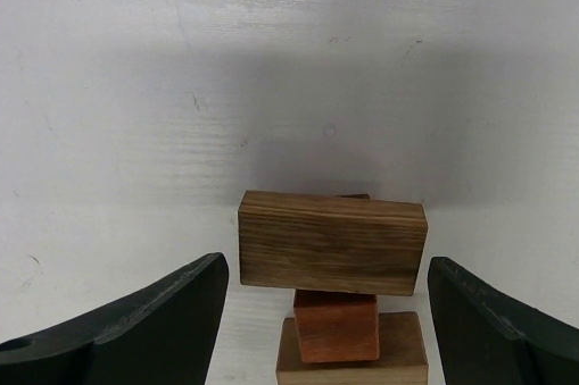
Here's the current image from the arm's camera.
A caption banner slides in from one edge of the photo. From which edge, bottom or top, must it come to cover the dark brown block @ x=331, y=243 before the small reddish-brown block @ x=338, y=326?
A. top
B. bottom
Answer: A. top
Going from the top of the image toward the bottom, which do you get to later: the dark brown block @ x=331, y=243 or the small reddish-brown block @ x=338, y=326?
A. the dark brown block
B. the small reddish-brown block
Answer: B. the small reddish-brown block
